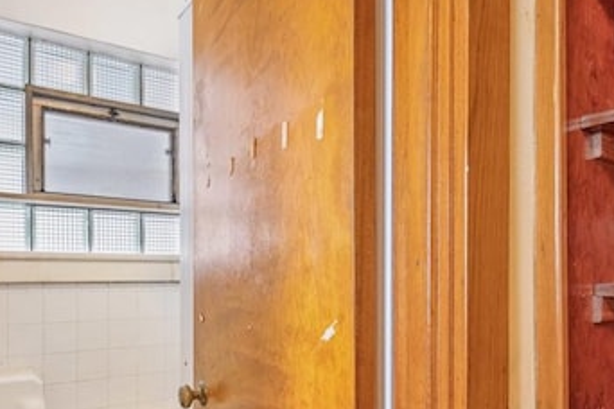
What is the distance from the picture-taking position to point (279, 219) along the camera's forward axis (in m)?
0.84

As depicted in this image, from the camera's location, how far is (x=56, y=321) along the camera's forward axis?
190 cm

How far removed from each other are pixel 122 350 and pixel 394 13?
1724 mm

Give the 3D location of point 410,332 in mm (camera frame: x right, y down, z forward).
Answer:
(130, 163, 652)

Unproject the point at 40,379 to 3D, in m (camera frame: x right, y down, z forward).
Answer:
(-0.93, 0.61, 1.80)

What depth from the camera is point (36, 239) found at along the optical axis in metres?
2.02

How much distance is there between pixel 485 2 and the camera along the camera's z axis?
2.23ft

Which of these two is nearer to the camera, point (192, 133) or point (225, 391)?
point (225, 391)

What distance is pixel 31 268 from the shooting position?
6.11 ft

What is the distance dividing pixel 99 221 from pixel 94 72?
60 cm

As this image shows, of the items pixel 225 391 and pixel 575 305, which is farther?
pixel 225 391

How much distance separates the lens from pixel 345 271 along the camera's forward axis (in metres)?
0.69

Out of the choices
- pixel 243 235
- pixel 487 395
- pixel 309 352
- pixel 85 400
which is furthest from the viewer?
pixel 85 400

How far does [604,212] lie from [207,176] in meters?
0.75

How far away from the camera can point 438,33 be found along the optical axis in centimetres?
67

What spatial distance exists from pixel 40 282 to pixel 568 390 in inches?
70.1

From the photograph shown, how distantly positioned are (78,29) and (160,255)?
2.96ft

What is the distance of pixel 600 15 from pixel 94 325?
1845 mm

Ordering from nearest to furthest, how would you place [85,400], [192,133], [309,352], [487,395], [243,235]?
1. [487,395]
2. [309,352]
3. [243,235]
4. [192,133]
5. [85,400]

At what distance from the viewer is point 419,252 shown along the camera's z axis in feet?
2.15

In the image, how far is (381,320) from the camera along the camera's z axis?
70 centimetres

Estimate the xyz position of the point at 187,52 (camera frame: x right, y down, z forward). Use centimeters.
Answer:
(-33, -41, 154)

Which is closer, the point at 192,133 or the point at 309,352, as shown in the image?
the point at 309,352
